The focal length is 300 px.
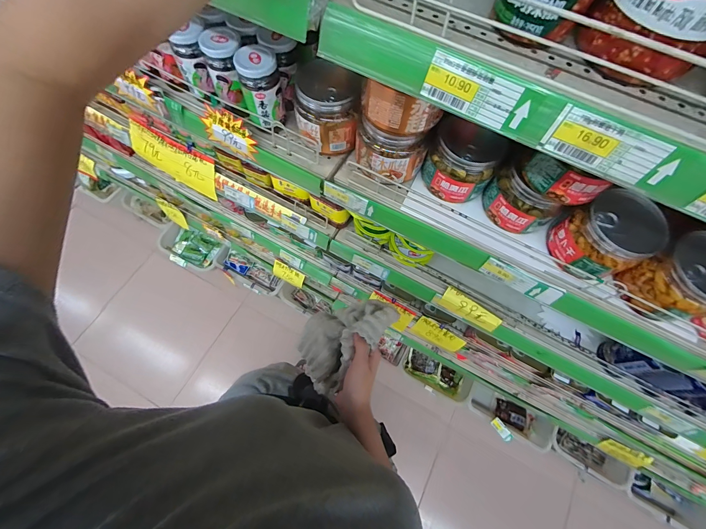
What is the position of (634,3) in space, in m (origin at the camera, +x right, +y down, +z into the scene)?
(0.193, -0.179, 0.208)

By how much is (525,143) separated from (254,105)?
1.296ft

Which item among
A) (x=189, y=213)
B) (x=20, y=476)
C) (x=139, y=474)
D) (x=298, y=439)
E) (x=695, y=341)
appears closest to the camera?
(x=20, y=476)

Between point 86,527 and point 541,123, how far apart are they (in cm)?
39.0

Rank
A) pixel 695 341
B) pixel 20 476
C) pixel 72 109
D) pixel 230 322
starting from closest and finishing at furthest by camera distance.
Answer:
pixel 20 476 < pixel 72 109 < pixel 695 341 < pixel 230 322

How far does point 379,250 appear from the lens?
671 millimetres

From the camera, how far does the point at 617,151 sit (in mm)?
242

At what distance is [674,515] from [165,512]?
186.6cm

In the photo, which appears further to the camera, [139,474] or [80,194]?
[80,194]

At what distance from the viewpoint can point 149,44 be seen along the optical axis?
23.0 cm

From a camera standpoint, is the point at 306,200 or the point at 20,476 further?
the point at 306,200

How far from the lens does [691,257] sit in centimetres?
37.1

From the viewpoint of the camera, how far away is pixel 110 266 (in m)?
1.473

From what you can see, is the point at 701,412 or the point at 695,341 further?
the point at 701,412

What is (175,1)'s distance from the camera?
0.717ft

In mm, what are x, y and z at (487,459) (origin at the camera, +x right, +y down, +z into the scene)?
(671, 972, 1516)

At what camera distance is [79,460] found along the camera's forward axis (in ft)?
0.547

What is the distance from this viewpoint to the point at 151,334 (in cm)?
153.5

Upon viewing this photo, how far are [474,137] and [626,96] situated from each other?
0.240m

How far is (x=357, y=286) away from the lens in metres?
0.914

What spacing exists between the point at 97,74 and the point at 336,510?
1.188 ft

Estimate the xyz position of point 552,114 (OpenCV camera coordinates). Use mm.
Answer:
(161, -121, 245)

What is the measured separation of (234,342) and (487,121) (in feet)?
5.019
